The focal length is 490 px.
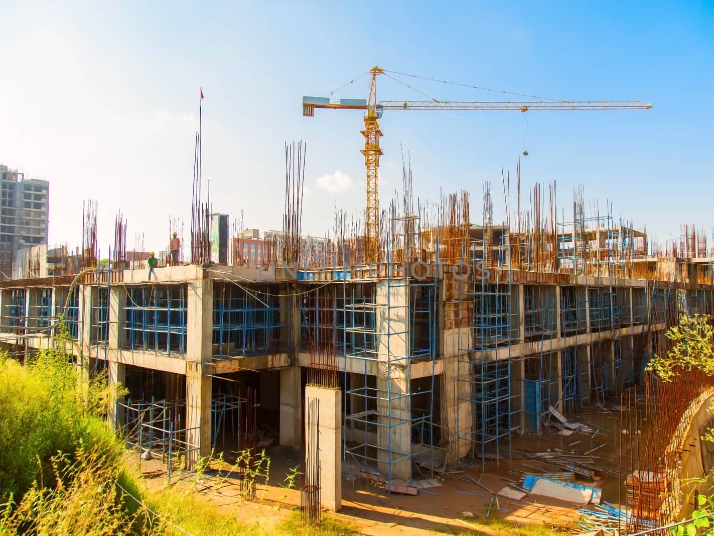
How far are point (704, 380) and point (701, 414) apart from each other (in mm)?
3044

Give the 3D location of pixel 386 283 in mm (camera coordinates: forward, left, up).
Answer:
(11288, -682, -346)

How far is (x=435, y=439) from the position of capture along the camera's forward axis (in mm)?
12861

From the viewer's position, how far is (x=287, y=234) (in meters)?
14.2

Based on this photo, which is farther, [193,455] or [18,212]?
[18,212]

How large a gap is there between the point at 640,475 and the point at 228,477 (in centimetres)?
847

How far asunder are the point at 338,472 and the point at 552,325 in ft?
33.1

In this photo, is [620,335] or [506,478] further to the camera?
[620,335]

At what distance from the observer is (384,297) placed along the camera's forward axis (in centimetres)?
1141

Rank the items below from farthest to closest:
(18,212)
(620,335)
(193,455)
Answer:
1. (18,212)
2. (620,335)
3. (193,455)

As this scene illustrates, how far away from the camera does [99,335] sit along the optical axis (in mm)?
16111

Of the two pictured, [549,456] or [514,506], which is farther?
[549,456]

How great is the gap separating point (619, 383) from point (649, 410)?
13.3 m

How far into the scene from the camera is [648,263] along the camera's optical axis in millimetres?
27725

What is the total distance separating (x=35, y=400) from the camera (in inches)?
282

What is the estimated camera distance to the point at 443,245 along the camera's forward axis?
50.4ft

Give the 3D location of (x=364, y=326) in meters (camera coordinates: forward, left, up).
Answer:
(11.77, -0.19, -1.39)

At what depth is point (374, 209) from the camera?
35.2 metres

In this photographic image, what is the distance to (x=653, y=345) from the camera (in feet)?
71.7

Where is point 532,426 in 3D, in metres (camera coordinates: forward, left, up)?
(14.90, -5.35, -4.83)

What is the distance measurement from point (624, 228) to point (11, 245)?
229ft

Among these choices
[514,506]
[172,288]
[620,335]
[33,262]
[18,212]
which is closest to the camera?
[514,506]

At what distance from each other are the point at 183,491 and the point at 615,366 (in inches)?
692
